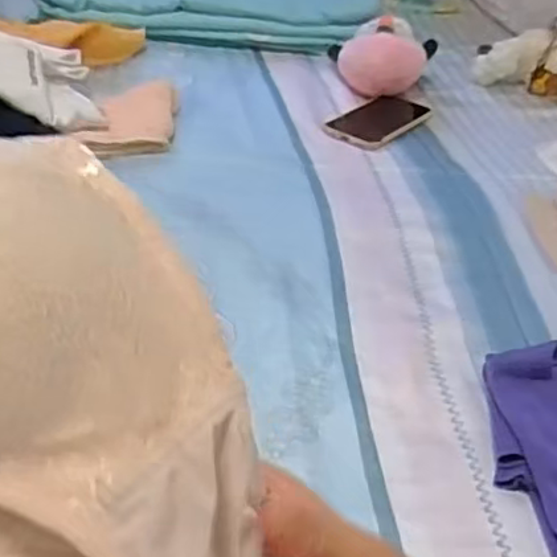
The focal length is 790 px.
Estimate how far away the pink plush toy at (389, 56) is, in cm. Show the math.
Edge pixels: (352, 91), (433, 39)
True span ≈ 12.8 cm
Span in pixels = √((433 − 352)² + (91 − 39)²) = 96 px
Distance from the camera = focal length × true span ÷ span in pixels = 790 × 12.8 ÷ 96 = 105.3 cm
